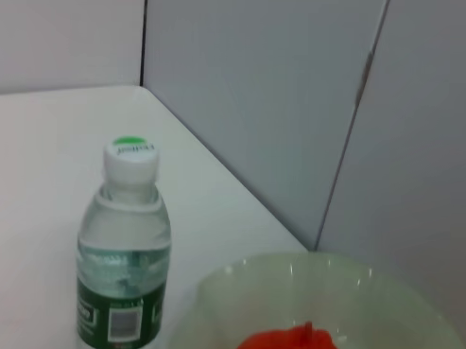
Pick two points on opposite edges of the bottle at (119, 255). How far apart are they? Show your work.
Physical size ≈ 5.6 cm
Endpoints: (79, 254), (168, 258)
Apparent size = sqrt((168 - 79)^2 + (258 - 254)^2) = 89 px
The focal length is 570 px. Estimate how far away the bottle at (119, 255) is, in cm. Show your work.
Distance = focal length * physical size / apparent size = 570 * 5.6 / 89 = 35.9 cm
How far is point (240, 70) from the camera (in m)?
0.61
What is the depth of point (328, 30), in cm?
48.9
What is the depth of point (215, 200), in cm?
61.5
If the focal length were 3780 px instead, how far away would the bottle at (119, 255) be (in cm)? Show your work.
Distance = focal length * physical size / apparent size = 3780 * 5.6 / 89 = 237.8 cm
